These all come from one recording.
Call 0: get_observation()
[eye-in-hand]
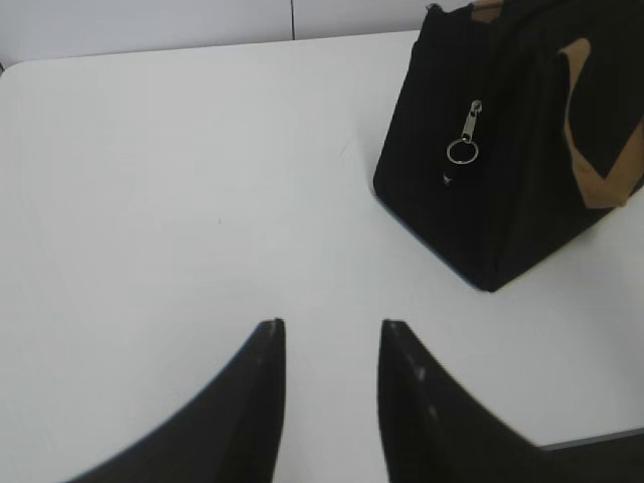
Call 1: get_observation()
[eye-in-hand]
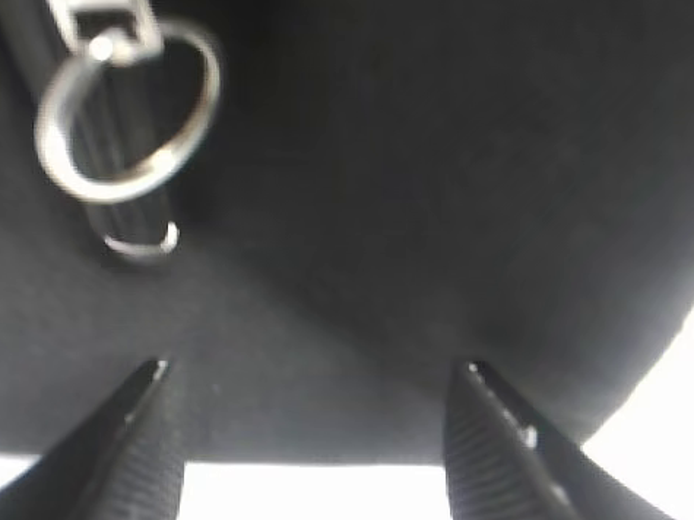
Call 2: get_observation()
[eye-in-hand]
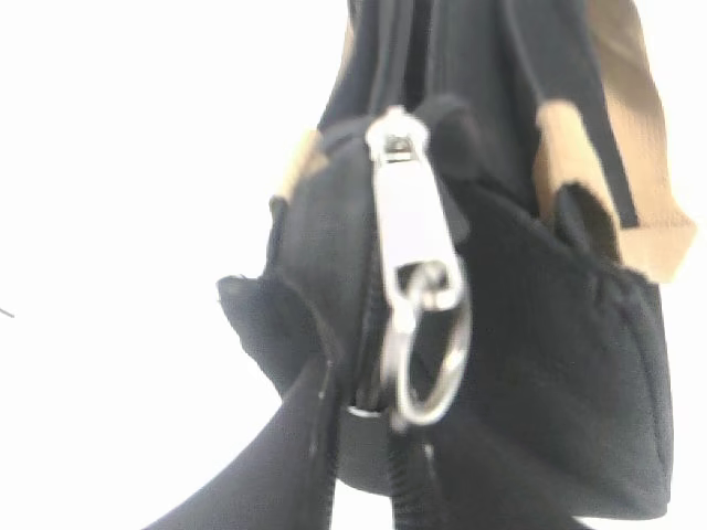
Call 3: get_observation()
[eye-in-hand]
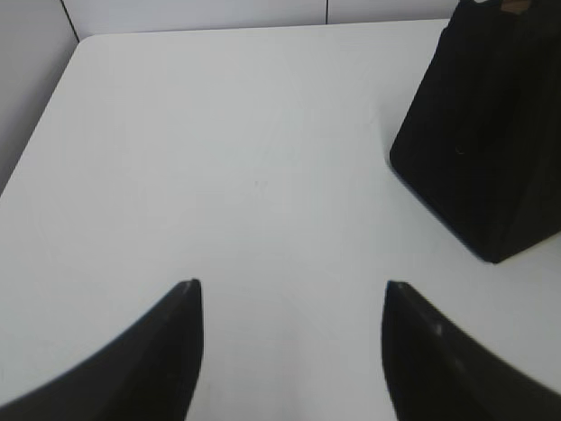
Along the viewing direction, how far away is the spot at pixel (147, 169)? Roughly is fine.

~51 cm.

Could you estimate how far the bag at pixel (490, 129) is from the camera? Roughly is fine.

~37 cm.

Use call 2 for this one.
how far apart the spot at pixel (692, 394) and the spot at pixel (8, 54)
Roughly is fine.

~49 cm.

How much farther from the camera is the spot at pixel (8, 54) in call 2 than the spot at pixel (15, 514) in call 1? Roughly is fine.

34 cm.

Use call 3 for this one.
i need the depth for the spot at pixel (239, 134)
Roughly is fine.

~55 cm.

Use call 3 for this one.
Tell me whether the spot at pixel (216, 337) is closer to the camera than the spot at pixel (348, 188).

Yes.

